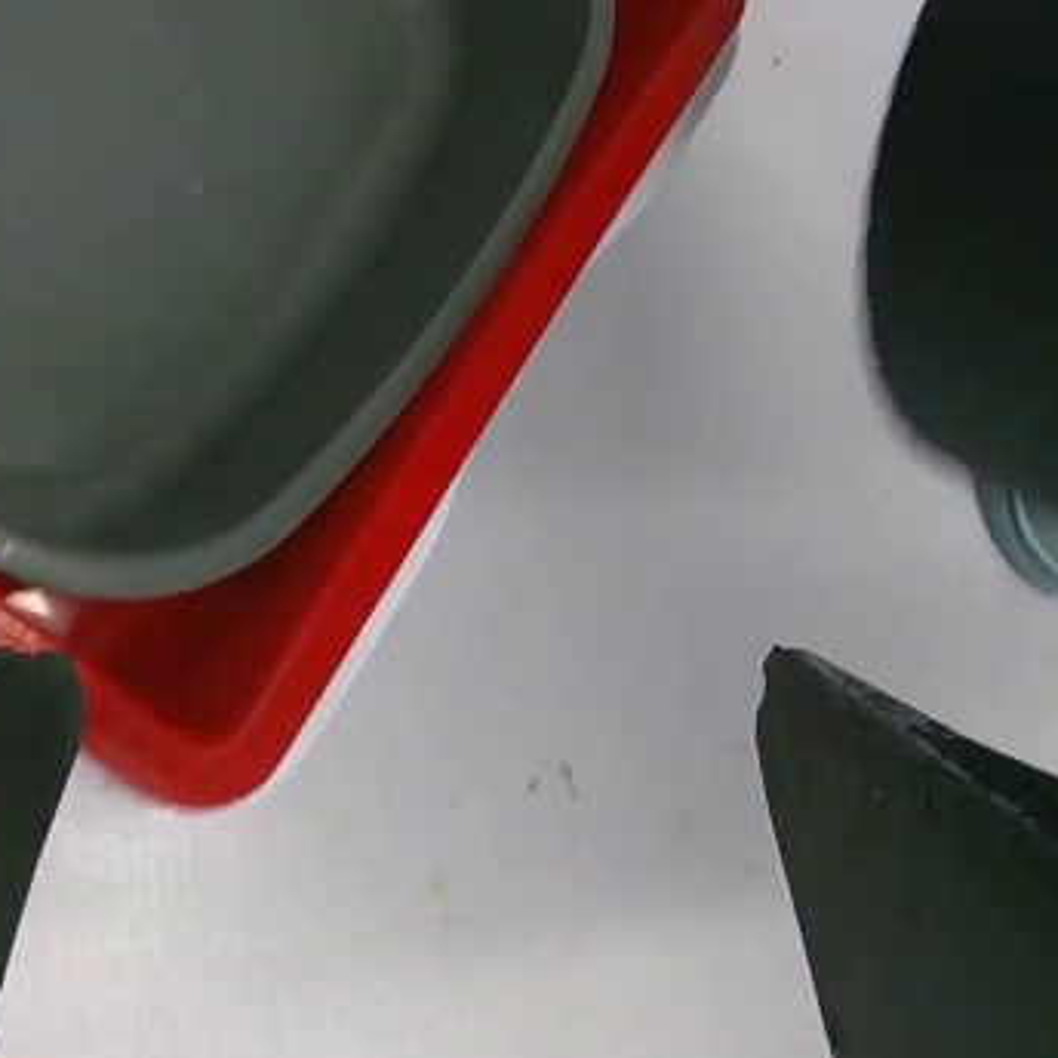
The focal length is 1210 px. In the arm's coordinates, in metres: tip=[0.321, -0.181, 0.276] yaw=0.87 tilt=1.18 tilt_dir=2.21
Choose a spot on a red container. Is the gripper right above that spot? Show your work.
Red container: at (204, 681)
Going straight down, the gripper lands at: (164, 723)
Gap right in the picture ≈ 0.011 m
Gap up in the picture ≈ 0.010 m
Picture right, in the arm's axes = (cos(yaw), sin(yaw)) = (cos(0.87), sin(0.87)) = (0.645, 0.764)
Picture up, in the arm's axes = (-sin(yaw), cos(yaw)) = (-0.764, 0.645)
Move = gap right × picture right + gap up × picture up = 0.011 × (0.645, 0.764) + 0.010 × (-0.764, 0.645) = (-0.001, 0.015) m
Target = tip + move = (0.321, -0.181) + (-0.001, 0.015) = (0.320, -0.166) m
Distance to move = √((-0.001)² + 0.015²) = 0.015 m
Lined up (within 0.02 m)? 0.015 < 0.02, so yes
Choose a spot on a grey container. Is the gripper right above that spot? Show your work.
Grey container: at (75, 136)
Going straight down, the gripper lands at: (164, 723)
Gap right in the picture ≈ -0.011 m
Gap up in the picture ≈ 0.166 m
Picture right, in the arm's axes = (cos(yaw), sin(yaw)) = (cos(0.87), sin(0.87)) = (0.645, 0.764)
Picture up, in the arm's axes = (-sin(yaw), cos(yaw)) = (-0.764, 0.645)
Move = gap right × picture right + gap up × picture up = -0.011 × (0.645, 0.764) + 0.166 × (-0.764, 0.645) = (-0.134, 0.099) m
Target = tip + move = (0.321, -0.181) + (-0.134, 0.099) = (0.187, -0.082) m
Distance to move = √((-0.134)² + 0.099²) = 0.167 m
Lined up (within 0.02 m)? 0.167 ≥ 0.02, so no
